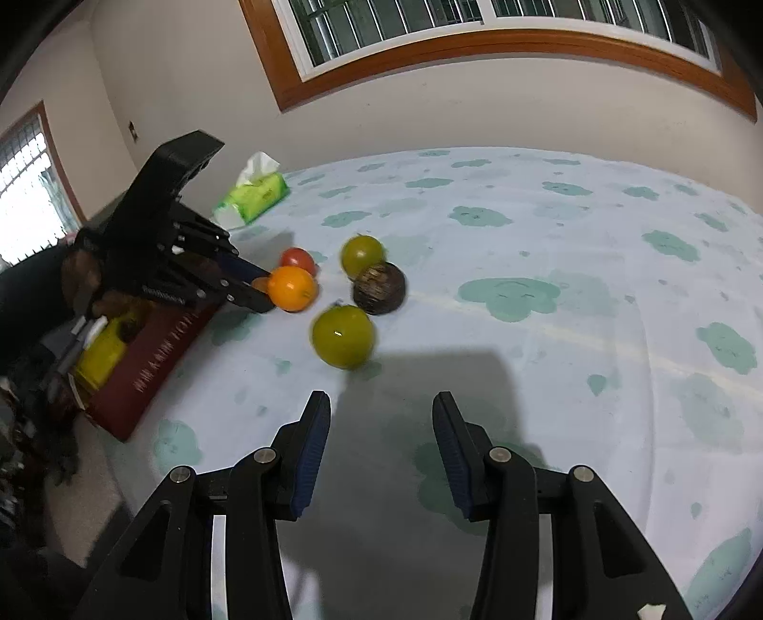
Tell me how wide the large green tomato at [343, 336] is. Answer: About 3.5 cm, judging by the image.
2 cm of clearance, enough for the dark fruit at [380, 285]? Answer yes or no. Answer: no
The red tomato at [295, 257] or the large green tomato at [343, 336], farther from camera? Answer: It's the red tomato.
